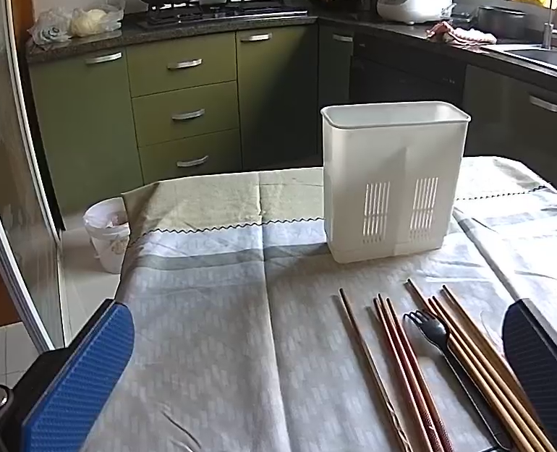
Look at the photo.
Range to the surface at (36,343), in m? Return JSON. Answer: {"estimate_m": 0.918}
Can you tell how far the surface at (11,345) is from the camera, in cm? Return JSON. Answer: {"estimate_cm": 127.0}
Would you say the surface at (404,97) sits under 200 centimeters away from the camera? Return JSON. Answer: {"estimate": true}
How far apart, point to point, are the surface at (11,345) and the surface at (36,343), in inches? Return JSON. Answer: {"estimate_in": 19.7}
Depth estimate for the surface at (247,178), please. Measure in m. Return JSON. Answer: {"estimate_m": 0.659}
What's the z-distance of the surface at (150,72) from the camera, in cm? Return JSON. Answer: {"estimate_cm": 167.2}
